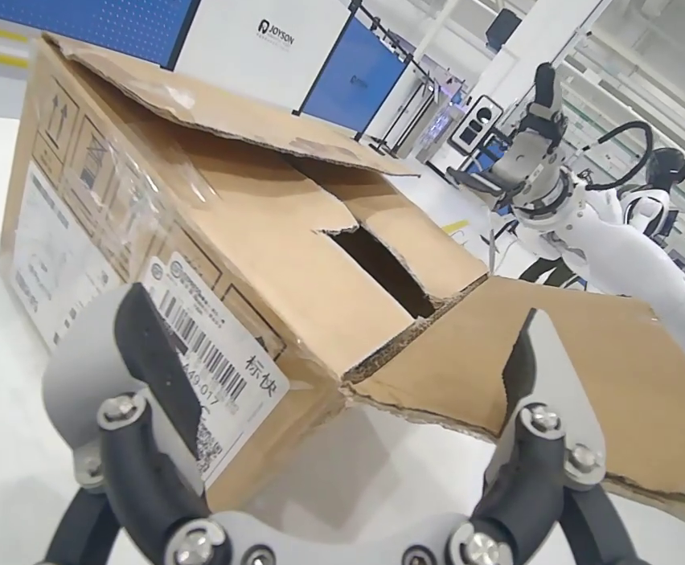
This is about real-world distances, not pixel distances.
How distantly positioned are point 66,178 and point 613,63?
886.2cm

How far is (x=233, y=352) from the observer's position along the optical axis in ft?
0.517

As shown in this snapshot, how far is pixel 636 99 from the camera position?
21.436 feet

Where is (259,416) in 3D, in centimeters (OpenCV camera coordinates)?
(-3.4, 5.6, 15.8)

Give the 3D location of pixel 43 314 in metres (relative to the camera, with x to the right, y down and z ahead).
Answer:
(-0.187, 0.020, 0.232)

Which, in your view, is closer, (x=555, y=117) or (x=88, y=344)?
(x=88, y=344)

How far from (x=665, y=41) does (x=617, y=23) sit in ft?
2.763

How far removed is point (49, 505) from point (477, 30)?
862.9 centimetres

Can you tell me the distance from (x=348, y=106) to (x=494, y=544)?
449.9cm

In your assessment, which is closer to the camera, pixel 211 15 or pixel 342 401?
pixel 342 401

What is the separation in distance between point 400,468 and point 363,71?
13.592 feet

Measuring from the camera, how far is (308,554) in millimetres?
60

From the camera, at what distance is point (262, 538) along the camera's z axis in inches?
2.42

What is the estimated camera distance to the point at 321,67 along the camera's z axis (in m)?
3.332

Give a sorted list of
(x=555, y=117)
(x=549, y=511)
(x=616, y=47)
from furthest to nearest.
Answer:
(x=616, y=47) > (x=555, y=117) > (x=549, y=511)

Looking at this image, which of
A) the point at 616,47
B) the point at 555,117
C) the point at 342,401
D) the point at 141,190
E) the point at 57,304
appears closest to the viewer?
the point at 342,401

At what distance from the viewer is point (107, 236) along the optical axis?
184mm

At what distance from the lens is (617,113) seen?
6662 millimetres

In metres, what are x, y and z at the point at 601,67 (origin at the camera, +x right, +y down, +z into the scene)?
(4.568, -3.816, 6.635)

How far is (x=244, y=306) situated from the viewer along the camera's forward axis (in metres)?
0.151

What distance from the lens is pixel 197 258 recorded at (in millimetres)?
157

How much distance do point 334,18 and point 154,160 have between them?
137.18 inches

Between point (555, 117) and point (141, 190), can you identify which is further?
point (555, 117)
